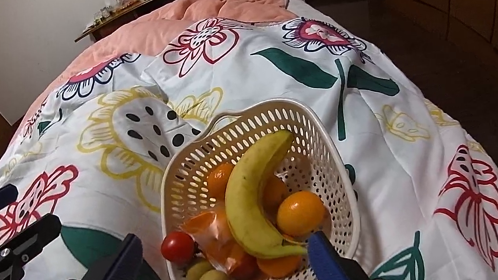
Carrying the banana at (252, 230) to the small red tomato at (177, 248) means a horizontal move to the left in the frame.
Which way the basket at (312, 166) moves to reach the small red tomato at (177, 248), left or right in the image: left.
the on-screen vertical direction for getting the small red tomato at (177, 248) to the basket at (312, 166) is up
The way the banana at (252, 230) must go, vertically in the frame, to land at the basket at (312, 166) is up.
